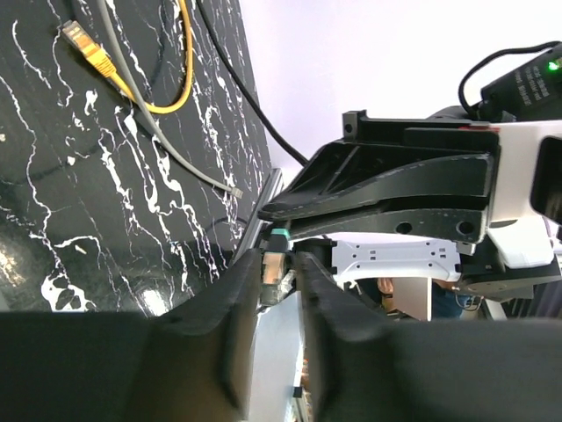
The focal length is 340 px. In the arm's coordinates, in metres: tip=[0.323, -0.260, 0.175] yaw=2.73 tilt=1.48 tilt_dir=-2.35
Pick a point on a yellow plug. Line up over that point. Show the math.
Yellow plug: pixel (75, 34)
Where the gripper would land: (277, 258)
Error right in the image: about 0.004 m
Error up in the image: about 0.168 m
Image right, in the arm's axes = (cos(yaw), sin(yaw)) = (cos(2.73), sin(2.73)) = (-0.916, 0.400)
Image up, in the arm's axes = (-sin(yaw), cos(yaw)) = (-0.400, -0.916)
Move = error right * image right + error up * image up = 0.004 * (-0.916, 0.400) + 0.168 * (-0.400, -0.916) = (-0.071, -0.152) m
Target = tip + move = (0.323, -0.260) + (-0.071, -0.152) = (0.252, -0.412) m
Distance to move = sqrt((-0.071)^2 + (-0.152)^2) = 0.168 m
Already lined up (within 0.02 m)? 0.168 >= 0.02, so no
